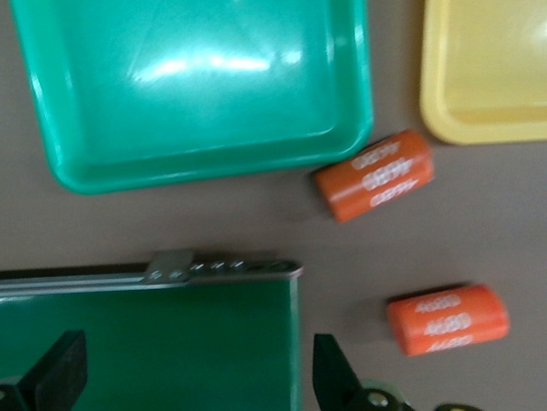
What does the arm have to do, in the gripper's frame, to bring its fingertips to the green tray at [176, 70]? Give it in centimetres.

left 3, up 15, forward 16

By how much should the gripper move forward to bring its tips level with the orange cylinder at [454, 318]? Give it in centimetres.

15

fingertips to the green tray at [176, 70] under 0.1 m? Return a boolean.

false

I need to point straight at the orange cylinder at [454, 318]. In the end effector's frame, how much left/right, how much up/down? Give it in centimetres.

right 20, down 5

